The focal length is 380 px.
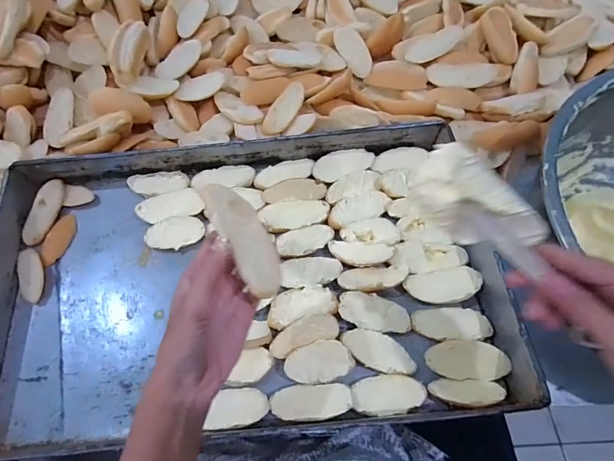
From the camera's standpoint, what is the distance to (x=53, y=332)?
18.21 inches

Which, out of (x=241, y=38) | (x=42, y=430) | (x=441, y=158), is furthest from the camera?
(x=241, y=38)

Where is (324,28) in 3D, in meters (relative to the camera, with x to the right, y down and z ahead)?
(0.027, -0.337, 0.644)

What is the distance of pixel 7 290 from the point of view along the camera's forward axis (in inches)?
18.29

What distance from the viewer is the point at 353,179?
54.5 cm

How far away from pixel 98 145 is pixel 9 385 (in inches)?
12.90

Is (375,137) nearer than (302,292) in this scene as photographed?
No

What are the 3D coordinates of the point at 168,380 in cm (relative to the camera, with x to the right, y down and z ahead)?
(-10.6, 11.4, 28.0)

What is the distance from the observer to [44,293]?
1.577 ft

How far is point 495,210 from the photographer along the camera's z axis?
270 mm

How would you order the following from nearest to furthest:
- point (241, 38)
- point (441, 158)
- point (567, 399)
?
point (441, 158) < point (567, 399) < point (241, 38)

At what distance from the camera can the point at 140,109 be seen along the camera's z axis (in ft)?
1.812

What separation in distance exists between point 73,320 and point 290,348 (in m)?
0.287

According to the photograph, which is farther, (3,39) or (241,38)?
(241,38)

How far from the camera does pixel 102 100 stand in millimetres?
534

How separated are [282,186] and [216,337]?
0.903 feet

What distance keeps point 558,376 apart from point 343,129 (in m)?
0.406

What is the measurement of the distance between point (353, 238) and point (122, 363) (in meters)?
0.334

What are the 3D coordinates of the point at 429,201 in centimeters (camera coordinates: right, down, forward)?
(8.5, -2.0, 27.8)

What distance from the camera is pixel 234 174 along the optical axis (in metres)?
0.550

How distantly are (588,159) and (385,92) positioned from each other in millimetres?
300

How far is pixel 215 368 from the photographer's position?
0.299 meters

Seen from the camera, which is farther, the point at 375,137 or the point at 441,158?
the point at 375,137
